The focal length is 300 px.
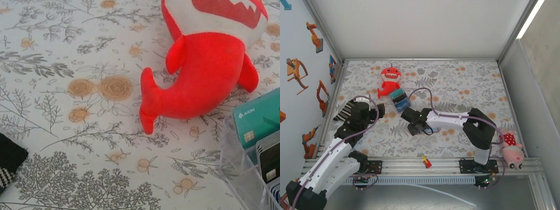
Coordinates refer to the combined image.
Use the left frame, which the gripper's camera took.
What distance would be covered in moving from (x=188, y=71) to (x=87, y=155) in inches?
5.40

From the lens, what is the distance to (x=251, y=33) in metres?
0.334

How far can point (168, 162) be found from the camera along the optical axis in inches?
11.80

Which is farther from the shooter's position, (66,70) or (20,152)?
(66,70)

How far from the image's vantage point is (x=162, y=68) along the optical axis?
1.247 feet

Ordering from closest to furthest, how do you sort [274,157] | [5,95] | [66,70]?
[274,157] < [5,95] < [66,70]

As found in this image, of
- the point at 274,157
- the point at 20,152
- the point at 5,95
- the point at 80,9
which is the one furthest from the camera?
the point at 80,9

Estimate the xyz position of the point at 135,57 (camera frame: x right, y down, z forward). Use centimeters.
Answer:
(-0.6, -6.0, 39.0)

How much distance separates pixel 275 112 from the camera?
0.268m

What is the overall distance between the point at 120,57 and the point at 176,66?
0.294 ft

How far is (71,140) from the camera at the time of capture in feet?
1.027

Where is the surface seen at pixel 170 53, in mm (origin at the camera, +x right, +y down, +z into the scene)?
(34, -55, 324)

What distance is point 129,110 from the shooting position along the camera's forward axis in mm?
339

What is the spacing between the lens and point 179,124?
1.079ft

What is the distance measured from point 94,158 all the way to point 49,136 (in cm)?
5.6

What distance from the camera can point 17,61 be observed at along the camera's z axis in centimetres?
37.9

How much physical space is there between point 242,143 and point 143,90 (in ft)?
0.368

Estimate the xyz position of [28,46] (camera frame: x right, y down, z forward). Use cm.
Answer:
(-14.2, -7.5, 39.6)

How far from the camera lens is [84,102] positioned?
34.4 centimetres

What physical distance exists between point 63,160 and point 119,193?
0.067m

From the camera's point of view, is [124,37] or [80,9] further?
[80,9]

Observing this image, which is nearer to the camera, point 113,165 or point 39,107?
point 113,165

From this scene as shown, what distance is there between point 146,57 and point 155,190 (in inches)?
7.11
